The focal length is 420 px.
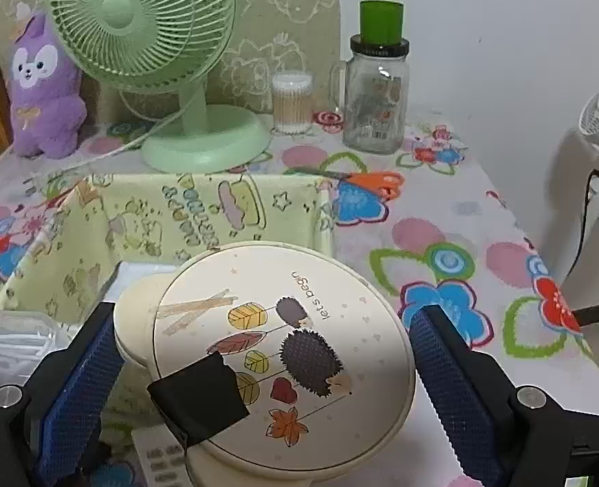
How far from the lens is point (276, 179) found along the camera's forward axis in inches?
12.25

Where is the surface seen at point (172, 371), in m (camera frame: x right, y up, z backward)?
(-0.029, -0.031, -0.093)

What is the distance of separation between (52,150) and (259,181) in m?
0.405

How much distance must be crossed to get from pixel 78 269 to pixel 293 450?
26.9 cm

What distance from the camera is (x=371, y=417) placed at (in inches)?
3.94

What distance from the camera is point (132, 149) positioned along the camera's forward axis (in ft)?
1.811

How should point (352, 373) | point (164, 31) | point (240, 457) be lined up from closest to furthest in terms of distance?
point (240, 457) < point (352, 373) < point (164, 31)

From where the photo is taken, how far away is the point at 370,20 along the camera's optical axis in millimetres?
433

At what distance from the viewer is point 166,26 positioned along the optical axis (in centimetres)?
34.5

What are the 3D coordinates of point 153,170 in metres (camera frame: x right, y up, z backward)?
(-0.186, 0.091, -0.512)

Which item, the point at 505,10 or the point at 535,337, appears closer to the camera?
the point at 535,337

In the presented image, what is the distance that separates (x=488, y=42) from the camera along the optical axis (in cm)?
58.1

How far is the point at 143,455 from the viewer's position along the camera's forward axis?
21.8 centimetres

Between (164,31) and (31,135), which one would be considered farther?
(31,135)

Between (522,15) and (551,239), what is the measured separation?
20.90 inches

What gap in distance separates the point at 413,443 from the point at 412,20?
564 millimetres

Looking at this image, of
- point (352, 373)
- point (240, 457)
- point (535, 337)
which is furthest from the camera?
point (535, 337)

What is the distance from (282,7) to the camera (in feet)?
1.766

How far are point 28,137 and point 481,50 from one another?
71.9 centimetres

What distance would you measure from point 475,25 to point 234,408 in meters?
0.669

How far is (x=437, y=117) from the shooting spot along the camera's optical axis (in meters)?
0.619

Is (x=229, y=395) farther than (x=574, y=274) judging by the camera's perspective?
No

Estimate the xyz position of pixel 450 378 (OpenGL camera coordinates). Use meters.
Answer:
(0.036, -0.032, -0.092)
